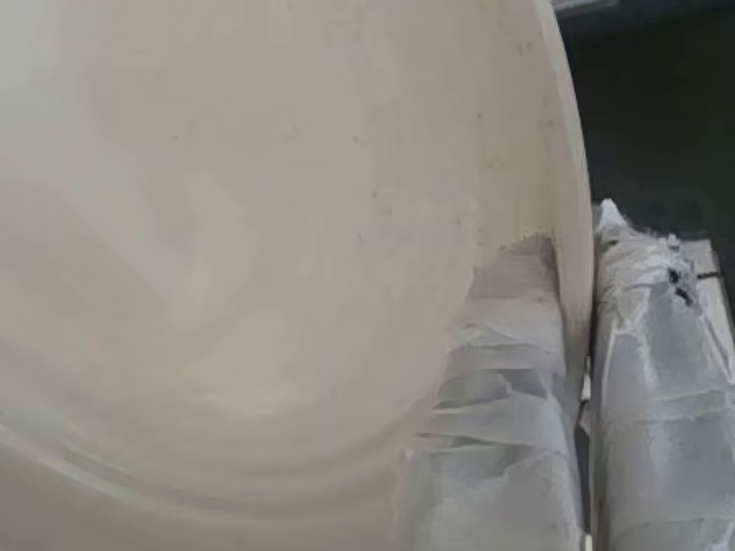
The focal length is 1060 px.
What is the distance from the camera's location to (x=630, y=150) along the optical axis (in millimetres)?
266

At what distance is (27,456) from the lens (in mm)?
238

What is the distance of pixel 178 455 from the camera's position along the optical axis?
9.08 inches

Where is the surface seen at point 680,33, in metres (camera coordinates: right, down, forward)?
(0.075, -0.058, 0.248)

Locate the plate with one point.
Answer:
[9,135]

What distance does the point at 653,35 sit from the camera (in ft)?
0.823

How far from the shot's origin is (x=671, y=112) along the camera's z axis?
0.257 metres

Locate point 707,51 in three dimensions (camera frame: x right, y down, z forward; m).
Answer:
(0.082, -0.054, 0.247)

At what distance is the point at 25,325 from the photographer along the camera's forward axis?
0.236 m

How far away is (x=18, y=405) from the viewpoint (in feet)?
0.784

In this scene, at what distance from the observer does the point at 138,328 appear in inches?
9.05
